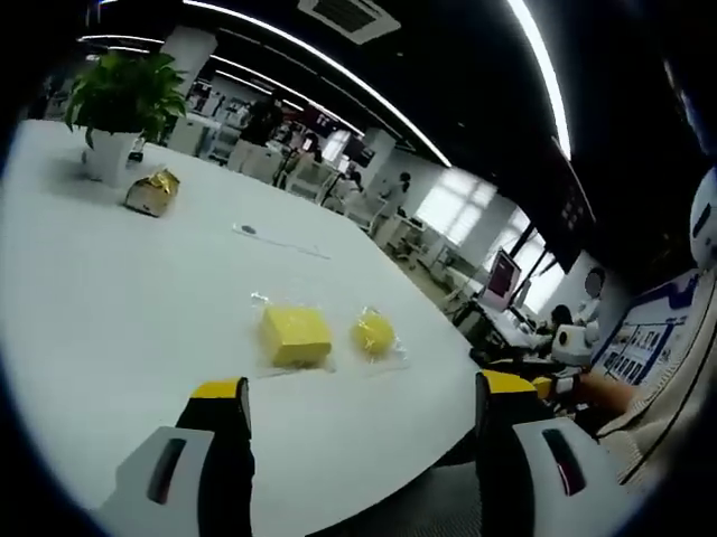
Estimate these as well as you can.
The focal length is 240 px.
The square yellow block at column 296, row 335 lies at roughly 0.30 meters from the camera.
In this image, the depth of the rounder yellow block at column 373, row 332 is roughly 0.42 meters.
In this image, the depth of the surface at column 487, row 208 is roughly 4.84 meters.
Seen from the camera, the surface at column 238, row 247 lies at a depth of 0.46 meters.
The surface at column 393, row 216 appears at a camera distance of 4.35 meters.
